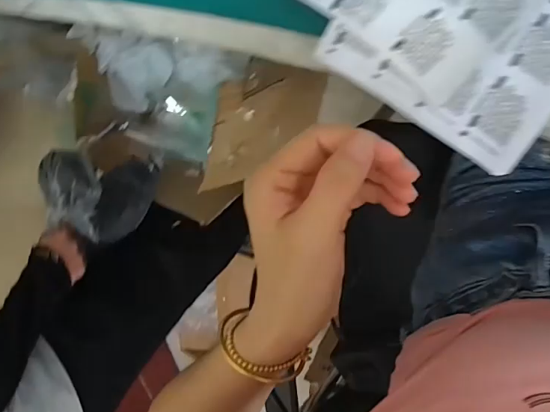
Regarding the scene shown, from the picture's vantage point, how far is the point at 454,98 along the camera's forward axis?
0.765ft

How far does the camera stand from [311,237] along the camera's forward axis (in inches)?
8.11

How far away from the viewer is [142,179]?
0.76m

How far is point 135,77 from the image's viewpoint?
837 millimetres

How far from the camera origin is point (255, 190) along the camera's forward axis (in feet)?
0.76

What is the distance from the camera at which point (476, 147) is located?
0.784ft

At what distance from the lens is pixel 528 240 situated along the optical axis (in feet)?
1.01

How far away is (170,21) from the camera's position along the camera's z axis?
33.3 cm
